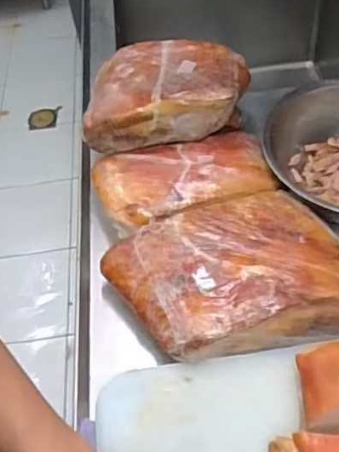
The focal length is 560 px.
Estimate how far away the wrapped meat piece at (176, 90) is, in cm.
77.9
